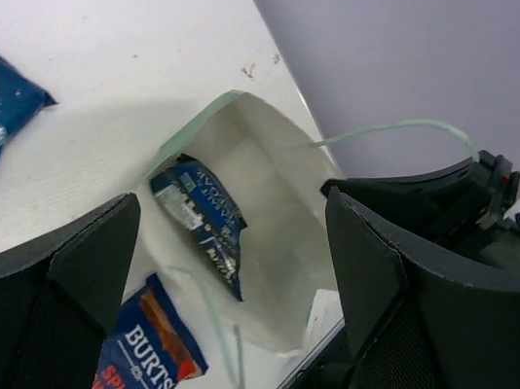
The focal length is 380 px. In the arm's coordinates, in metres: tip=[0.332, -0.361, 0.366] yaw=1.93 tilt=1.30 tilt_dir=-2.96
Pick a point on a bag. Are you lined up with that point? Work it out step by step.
Bag: at (289, 165)
Spot straight below the gripper: (64, 286)
Offset right in the image ≈ 0.129 m
Offset up in the image ≈ 0.091 m
Image right, in the arm's axes = (cos(yaw), sin(yaw)) = (cos(1.93), sin(1.93)) = (-0.352, 0.936)
Image up, in the arm's axes = (-sin(yaw), cos(yaw)) = (-0.936, -0.352)
Move = offset right · image right + offset up · image up = 0.129 · (-0.352, 0.936) + 0.091 · (-0.936, -0.352) = (-0.131, 0.089) m
Target = tip + move = (0.332, -0.361) + (-0.131, 0.089) = (0.201, -0.272) m
Length of the move = √((-0.131)² + 0.089²) = 0.158 m
Lined up (within 0.02 m)? 0.158 ≥ 0.02, so no
